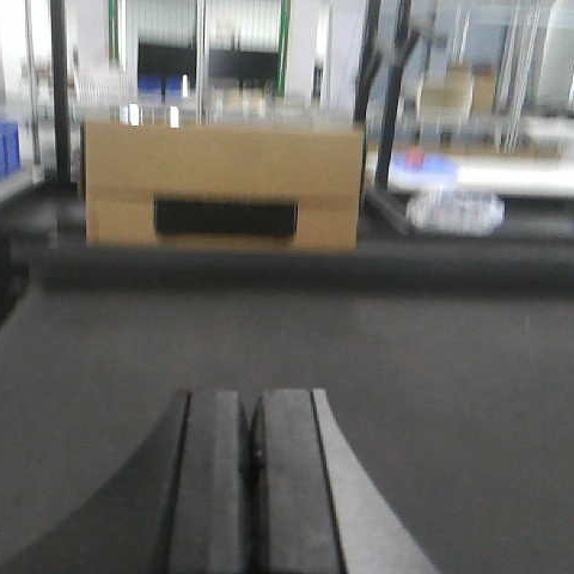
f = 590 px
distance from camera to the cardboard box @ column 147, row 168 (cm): 94.5
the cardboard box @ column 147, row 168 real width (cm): 20.0
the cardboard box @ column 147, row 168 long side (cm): 44.7
